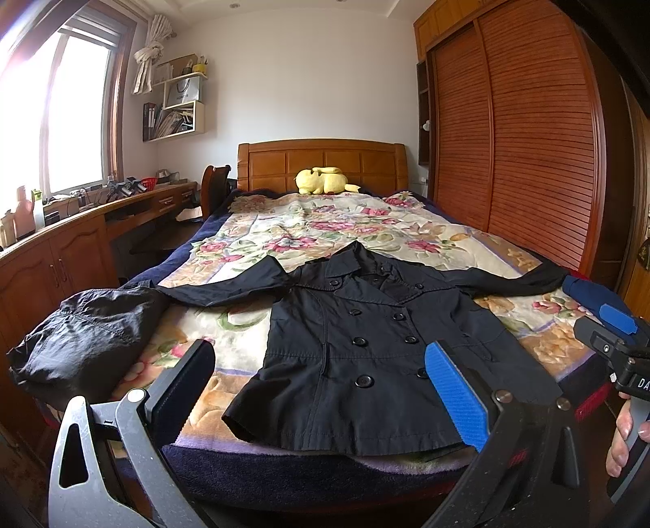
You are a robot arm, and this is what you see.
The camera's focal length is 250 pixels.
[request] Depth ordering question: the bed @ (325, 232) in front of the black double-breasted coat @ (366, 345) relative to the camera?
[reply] nope
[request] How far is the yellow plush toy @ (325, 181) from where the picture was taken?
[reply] about 1.75 m
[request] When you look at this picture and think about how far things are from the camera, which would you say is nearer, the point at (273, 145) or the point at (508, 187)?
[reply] the point at (508, 187)
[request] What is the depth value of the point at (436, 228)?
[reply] about 1.06 m
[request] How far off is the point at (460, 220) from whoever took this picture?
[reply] about 1.43 m
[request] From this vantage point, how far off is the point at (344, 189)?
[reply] about 1.79 m
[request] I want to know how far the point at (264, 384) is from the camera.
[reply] about 0.30 m
